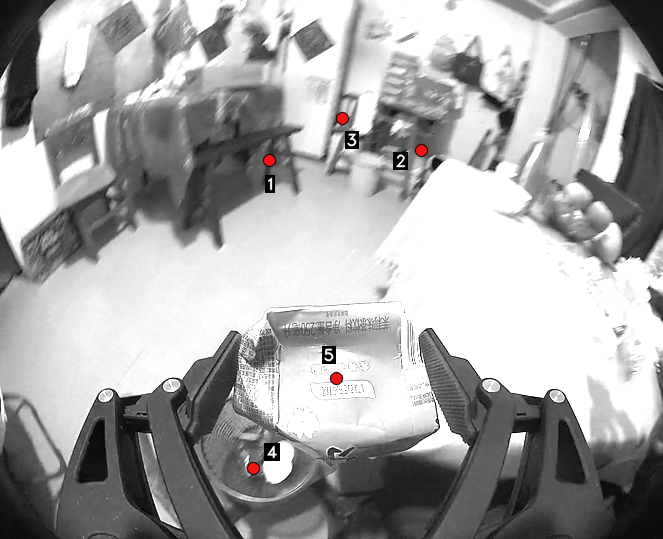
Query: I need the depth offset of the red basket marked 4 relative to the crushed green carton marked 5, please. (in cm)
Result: About 29 cm further away.
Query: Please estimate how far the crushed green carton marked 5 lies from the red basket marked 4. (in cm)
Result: Roughly 50 cm in a straight line.
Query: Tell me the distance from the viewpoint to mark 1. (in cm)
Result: I'd say 175 cm.
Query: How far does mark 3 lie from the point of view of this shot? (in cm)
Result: Looks like 225 cm.
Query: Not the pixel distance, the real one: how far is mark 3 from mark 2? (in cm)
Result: Straight line: 84 cm.
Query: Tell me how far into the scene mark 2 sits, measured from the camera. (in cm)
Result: 203 cm, roughly.
